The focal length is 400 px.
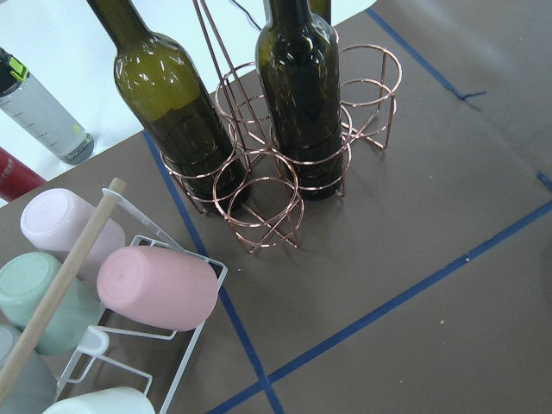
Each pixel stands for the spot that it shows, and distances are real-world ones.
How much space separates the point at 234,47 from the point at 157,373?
0.544m

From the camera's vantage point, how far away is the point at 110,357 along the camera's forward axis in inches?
18.07

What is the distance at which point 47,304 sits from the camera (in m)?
0.278

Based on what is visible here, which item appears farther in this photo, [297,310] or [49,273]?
[297,310]

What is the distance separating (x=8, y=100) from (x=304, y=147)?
0.474 metres

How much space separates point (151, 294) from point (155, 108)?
0.160 m

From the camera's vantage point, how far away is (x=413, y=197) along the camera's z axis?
516mm

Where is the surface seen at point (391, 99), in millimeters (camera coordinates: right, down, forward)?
(169, -162, 593)

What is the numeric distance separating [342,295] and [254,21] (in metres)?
0.505

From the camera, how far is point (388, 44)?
64.1cm

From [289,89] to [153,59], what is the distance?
113 millimetres

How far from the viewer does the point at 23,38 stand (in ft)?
2.882

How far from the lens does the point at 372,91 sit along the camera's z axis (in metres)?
0.602

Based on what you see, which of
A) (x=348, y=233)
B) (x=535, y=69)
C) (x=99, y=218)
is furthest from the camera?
(x=535, y=69)

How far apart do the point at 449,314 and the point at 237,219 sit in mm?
276

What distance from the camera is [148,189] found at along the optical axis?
0.561m

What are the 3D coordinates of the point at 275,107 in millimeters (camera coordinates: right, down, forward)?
(-1, -95, 373)

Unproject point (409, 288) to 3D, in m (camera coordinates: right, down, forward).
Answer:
(0.153, 0.091, 0.464)

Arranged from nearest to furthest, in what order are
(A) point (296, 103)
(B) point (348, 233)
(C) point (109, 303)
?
(C) point (109, 303)
(A) point (296, 103)
(B) point (348, 233)

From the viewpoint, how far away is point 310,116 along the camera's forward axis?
1.224ft

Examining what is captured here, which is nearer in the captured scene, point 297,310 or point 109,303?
point 109,303

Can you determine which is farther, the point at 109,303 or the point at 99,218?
the point at 109,303

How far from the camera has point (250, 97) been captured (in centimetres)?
61.8
